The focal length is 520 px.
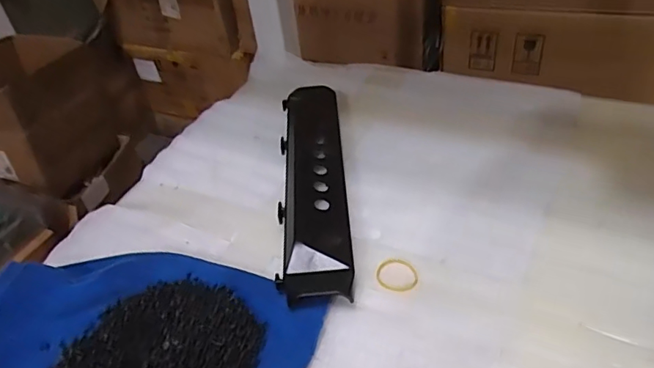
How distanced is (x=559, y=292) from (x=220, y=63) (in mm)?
1465

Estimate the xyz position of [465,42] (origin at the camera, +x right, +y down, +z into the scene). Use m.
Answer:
(0.276, -0.283, 1.045)

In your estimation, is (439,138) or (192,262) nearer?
(192,262)

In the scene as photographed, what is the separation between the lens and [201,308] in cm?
37.0

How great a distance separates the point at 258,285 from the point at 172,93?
156.9 centimetres

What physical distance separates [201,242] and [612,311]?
309 millimetres

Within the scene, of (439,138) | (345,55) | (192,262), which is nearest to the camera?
(192,262)

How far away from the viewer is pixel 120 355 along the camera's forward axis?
1.124 feet

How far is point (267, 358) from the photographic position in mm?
343

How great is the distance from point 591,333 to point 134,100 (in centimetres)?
179.5

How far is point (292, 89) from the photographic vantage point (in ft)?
1.861

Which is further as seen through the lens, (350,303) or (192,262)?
(192,262)

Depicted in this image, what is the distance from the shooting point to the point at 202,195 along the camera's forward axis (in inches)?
19.06

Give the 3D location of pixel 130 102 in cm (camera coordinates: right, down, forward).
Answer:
(-69.5, -28.7, 185.6)

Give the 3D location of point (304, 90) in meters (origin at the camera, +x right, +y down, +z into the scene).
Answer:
(-0.024, -0.100, 0.560)

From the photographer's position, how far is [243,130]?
0.525 metres

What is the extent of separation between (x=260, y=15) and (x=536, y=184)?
1.201 feet

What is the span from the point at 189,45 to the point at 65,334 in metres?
1.393

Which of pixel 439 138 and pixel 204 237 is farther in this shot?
pixel 439 138

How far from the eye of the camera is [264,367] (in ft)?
1.113

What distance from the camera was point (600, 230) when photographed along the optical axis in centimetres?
39.5

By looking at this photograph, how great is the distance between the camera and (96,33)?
1.586 metres

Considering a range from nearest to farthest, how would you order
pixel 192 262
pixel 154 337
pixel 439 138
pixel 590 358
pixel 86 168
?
pixel 590 358 → pixel 154 337 → pixel 192 262 → pixel 439 138 → pixel 86 168
